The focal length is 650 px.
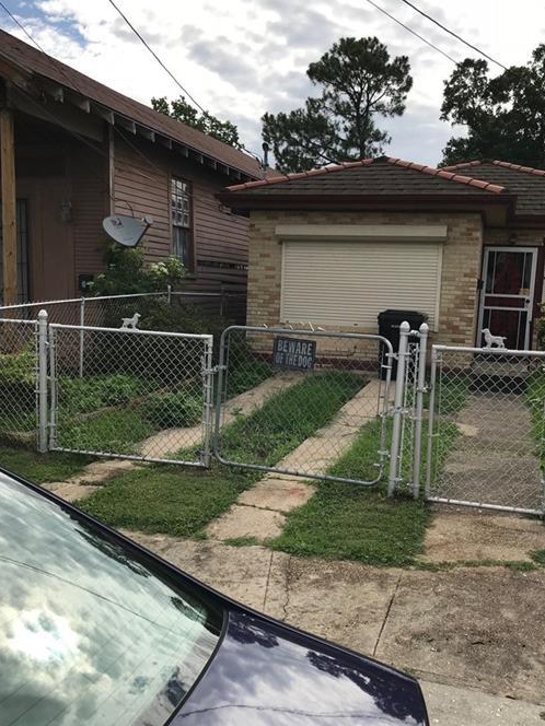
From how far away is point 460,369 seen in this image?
418 inches

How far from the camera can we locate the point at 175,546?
4.28m

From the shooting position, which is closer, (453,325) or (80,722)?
(80,722)

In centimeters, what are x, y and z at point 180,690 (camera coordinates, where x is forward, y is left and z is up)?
(145, 20, -73)

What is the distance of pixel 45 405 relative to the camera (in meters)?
6.08

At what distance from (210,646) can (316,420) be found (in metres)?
6.01

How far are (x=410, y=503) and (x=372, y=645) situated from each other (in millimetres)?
1954

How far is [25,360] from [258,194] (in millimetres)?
5403

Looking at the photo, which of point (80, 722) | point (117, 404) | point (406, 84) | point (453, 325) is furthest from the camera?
point (406, 84)

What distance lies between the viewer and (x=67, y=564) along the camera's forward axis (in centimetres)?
175

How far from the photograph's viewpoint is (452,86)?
3208 cm

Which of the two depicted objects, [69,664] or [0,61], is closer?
[69,664]

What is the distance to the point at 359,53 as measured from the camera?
28.9m

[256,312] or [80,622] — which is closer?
[80,622]

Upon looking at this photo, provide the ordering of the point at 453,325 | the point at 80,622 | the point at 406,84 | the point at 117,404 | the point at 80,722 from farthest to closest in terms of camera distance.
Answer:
the point at 406,84, the point at 453,325, the point at 117,404, the point at 80,622, the point at 80,722

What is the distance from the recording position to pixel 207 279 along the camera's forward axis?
48.4ft

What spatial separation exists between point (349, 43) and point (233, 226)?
17.1 meters

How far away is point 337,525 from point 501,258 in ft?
31.1

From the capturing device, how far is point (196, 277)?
13983 mm

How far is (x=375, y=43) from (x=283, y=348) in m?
27.6

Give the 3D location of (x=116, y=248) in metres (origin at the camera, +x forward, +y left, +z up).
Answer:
(10.58, 2.53, 1.86)

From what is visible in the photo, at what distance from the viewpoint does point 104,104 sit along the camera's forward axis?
10.3 meters

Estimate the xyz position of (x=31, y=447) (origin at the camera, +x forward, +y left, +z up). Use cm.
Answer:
(632, 233, -82)
